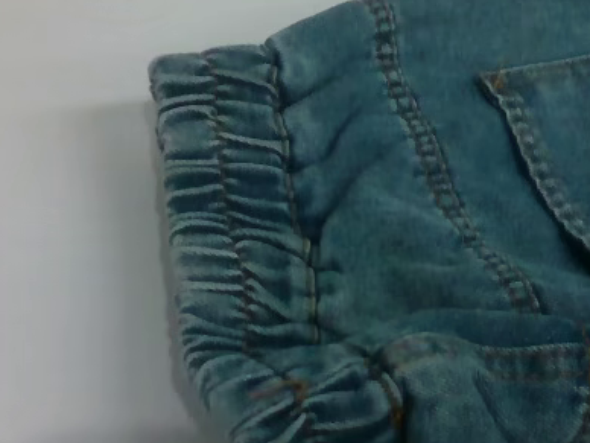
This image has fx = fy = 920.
more distant of the spot at (190, 405) / the spot at (467, 163) ... spot at (467, 163)
the spot at (341, 399) z-depth (cm) ... 24.0
viewer distance to the spot at (383, 14) (cm) ... 33.2
depth to the spot at (487, 101) (cm) ... 33.3
direct distance the spot at (390, 31)–the spot at (72, 70) (cm) ... 11.1
distance from camera to the spot at (390, 31) (cm) ... 33.0
